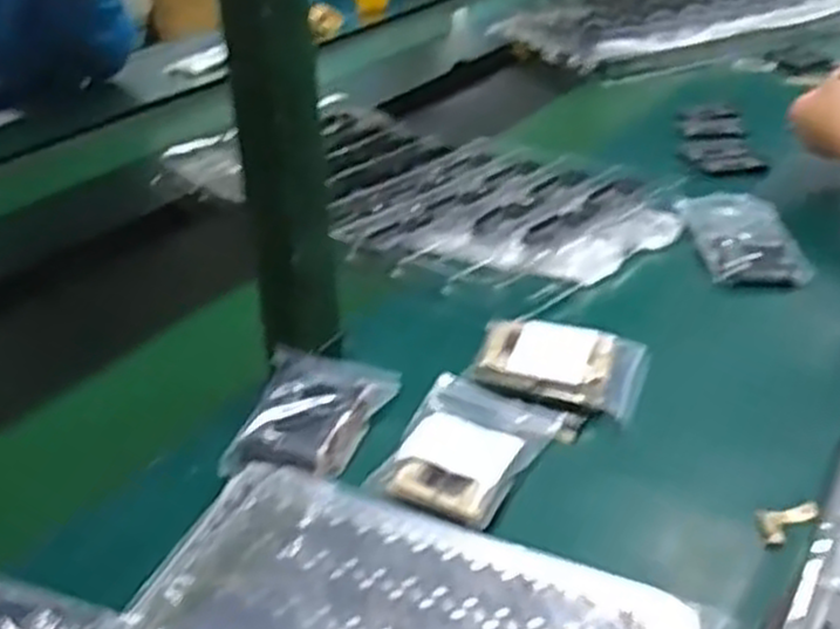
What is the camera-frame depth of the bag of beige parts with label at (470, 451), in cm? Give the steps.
Edge pixels: (364, 486), (575, 429)
True size across the line of sight ≈ 13.9 cm
Size in the image = sqrt((575 - 364)^2 + (486 - 429)^2) = 219 px
Focal length ≈ 880 px
Distance = focal length * true size / size in the image = 880 * 13.9 / 219 = 55.9 cm
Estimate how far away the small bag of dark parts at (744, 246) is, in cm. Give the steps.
Edge pixels: (675, 204), (810, 279)
True size across the line of sight ≈ 14.0 cm
Size in the image = sqrt((810 - 675)^2 + (279 - 204)^2) = 154 px
Distance = focal length * true size / size in the image = 880 * 14.0 / 154 = 80.0 cm
